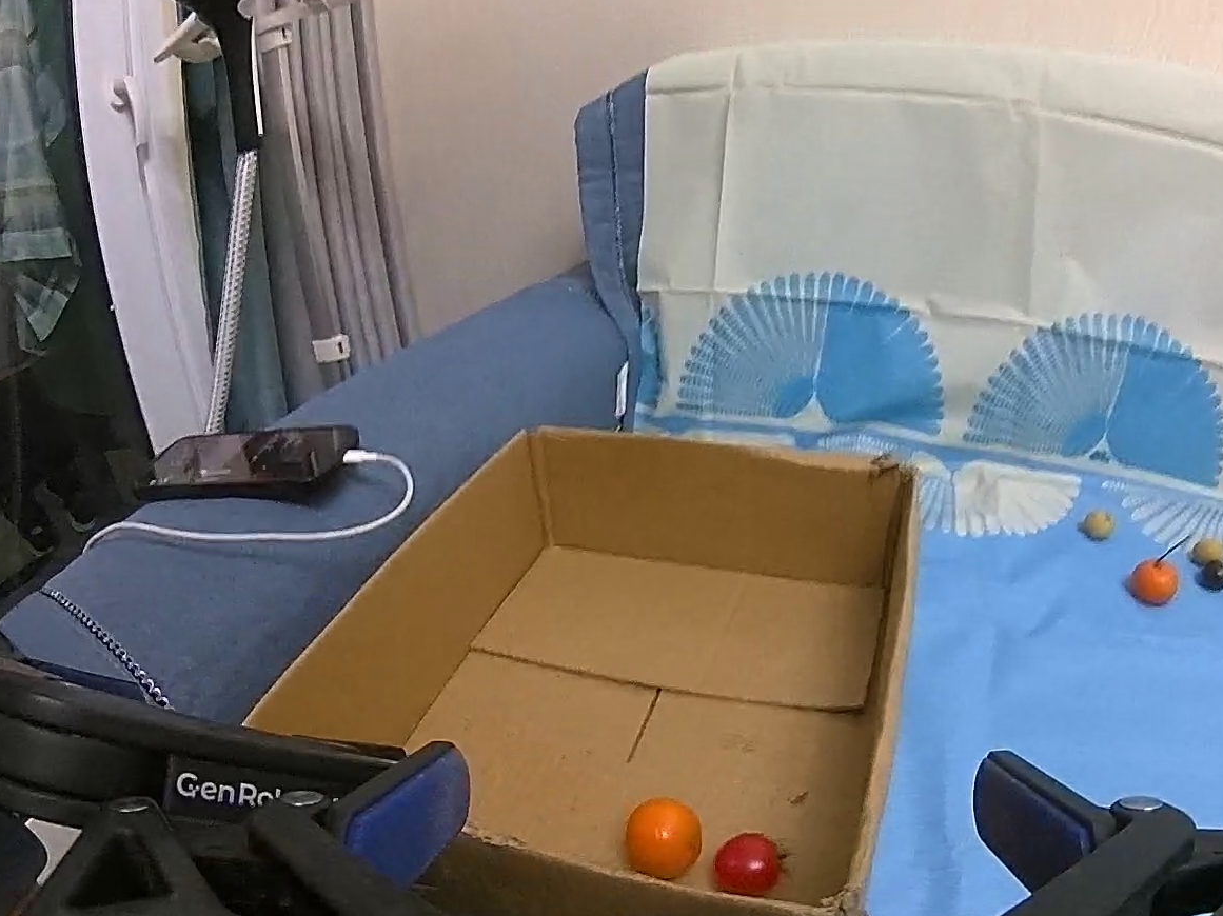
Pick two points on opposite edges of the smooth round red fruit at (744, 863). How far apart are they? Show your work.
Actual span ~ 3.0 cm
Edge pixels: (713, 863), (780, 863)
Apparent span = 780 - 713 = 67 px
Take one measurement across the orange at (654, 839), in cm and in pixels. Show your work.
Actual span ~ 3.6 cm
Edge pixels: (625, 839), (701, 839)
Apparent span = 701 - 625 = 76 px
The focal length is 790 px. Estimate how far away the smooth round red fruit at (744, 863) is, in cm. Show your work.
Distance from the camera = focal length * actual span / apparent span = 790 * 3.0 / 67 = 35.4 cm
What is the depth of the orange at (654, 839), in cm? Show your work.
Distance from the camera = focal length * actual span / apparent span = 790 * 3.6 / 76 = 37.4 cm
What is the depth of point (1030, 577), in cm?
60.7
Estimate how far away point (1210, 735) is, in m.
0.450
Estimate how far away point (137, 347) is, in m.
0.904
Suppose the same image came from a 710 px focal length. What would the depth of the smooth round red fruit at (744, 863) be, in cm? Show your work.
Distance from the camera = focal length * actual span / apparent span = 710 * 3.0 / 67 = 31.8 cm
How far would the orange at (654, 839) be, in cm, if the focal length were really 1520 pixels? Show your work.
Distance from the camera = focal length * actual span / apparent span = 1520 * 3.6 / 76 = 72.0 cm
